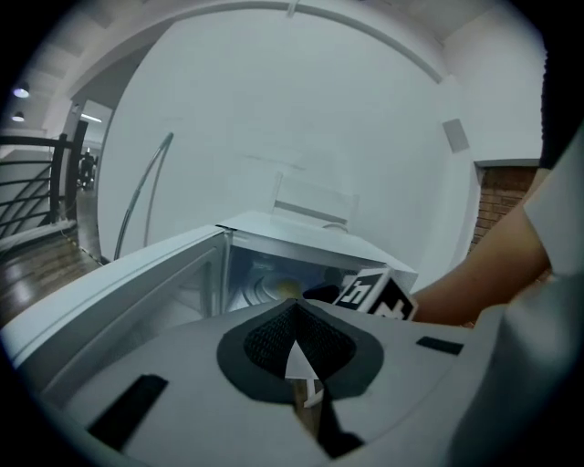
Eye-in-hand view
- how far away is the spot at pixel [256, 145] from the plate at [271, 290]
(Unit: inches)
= 21.0
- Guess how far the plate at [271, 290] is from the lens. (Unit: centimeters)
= 39.1
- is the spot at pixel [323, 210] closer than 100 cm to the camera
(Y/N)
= Y
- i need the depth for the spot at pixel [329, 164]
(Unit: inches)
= 20.5
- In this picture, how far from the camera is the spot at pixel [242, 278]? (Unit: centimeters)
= 41.1
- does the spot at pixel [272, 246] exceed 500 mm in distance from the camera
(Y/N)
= N
